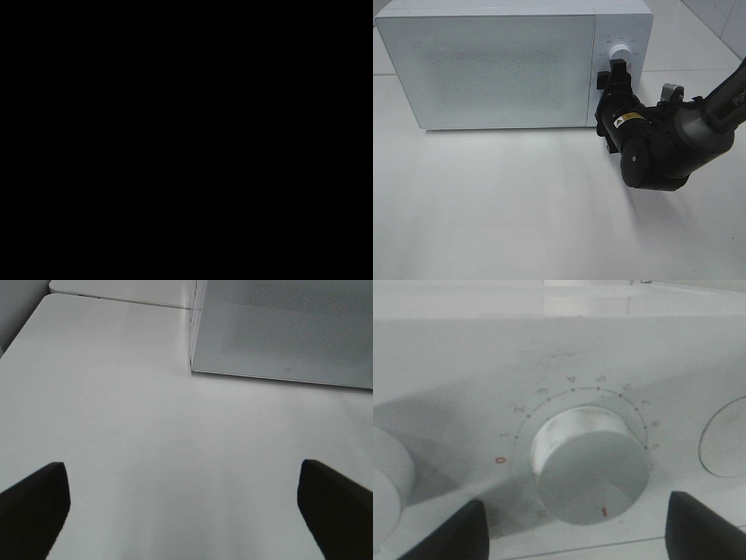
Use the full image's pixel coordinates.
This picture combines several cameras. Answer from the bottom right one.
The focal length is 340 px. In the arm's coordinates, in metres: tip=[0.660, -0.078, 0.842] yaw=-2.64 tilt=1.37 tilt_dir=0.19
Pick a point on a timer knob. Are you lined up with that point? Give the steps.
Timer knob: pixel (591, 466)
Spot straight below the gripper: (581, 548)
Offset right in the picture ~ 0.008 m
Offset up in the picture ~ 0.030 m
Picture right, in the arm's axes = (cos(yaw), sin(yaw)) = (cos(-2.64), sin(-2.64)) = (-0.877, -0.481)
Picture up, in the arm's axes = (-sin(yaw), cos(yaw)) = (0.481, -0.877)
Move = offset right * picture right + offset up * picture up = 0.008 * (-0.877, -0.481) + 0.030 * (0.481, -0.877) = (0.007, -0.030) m
Target = tip + move = (0.660, -0.078) + (0.007, -0.030) = (0.667, -0.108) m
Length of the move = sqrt(0.007**2 + (-0.030)**2) = 0.031 m
Lined up (within 0.02 m)? 0.031 >= 0.02, so no
